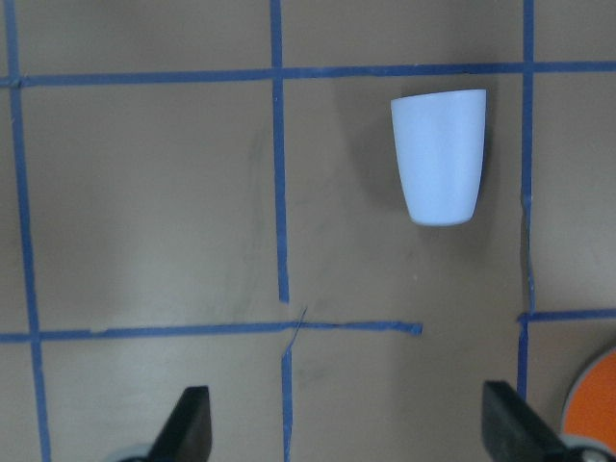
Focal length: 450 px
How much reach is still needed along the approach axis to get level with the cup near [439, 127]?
Still 21.2 cm.
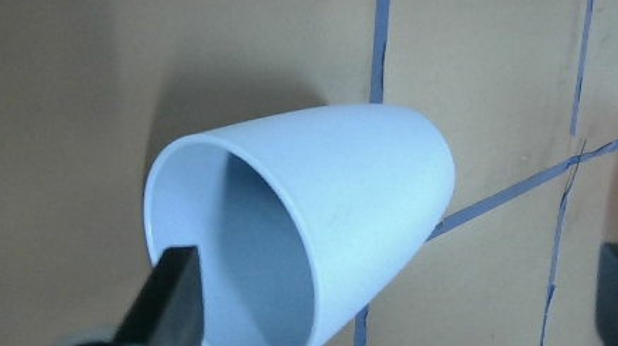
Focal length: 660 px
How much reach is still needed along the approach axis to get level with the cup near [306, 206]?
Still 3.3 cm.
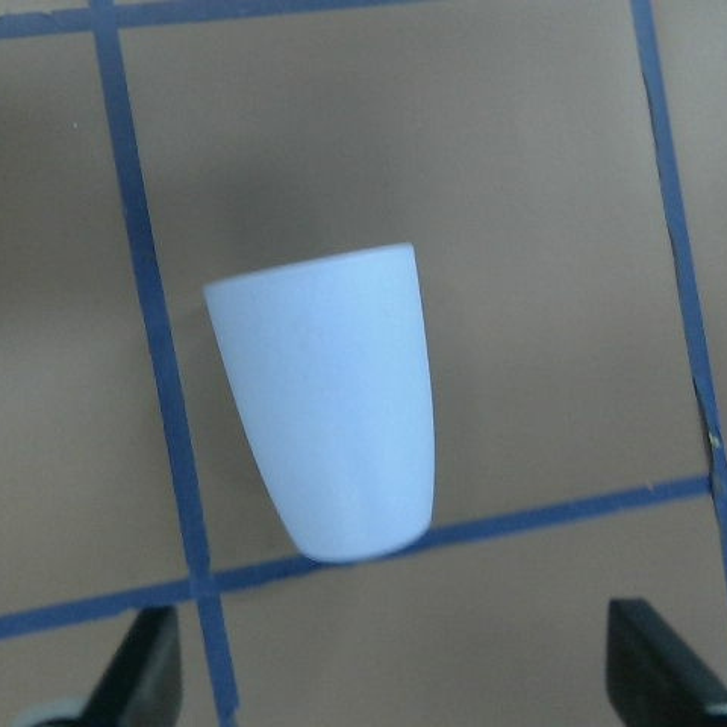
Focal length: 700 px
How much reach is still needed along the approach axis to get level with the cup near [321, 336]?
Still 7.9 cm.
